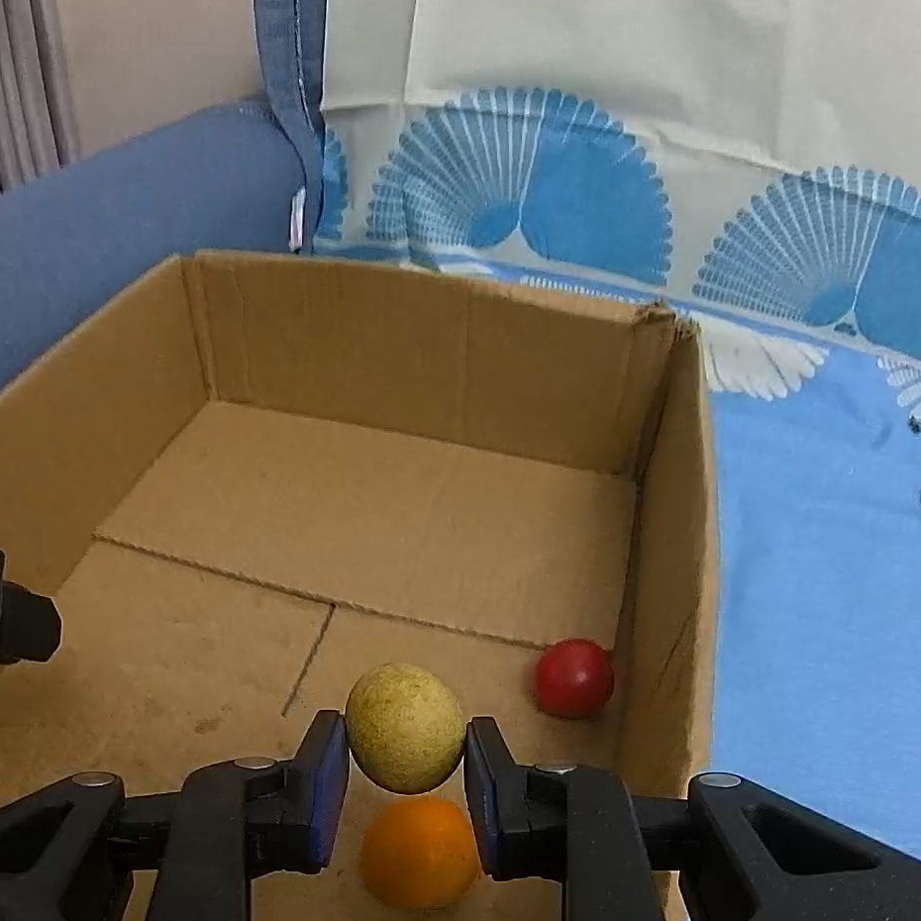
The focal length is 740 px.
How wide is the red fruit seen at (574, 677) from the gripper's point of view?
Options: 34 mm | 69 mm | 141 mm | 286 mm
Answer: 34 mm
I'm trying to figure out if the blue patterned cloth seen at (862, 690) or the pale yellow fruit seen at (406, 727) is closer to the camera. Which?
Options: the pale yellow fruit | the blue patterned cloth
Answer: the pale yellow fruit
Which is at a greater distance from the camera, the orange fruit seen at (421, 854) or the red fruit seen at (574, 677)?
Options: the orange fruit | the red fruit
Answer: the red fruit
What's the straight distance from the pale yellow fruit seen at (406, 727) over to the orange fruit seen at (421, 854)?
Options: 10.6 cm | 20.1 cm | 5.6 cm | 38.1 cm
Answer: 10.6 cm
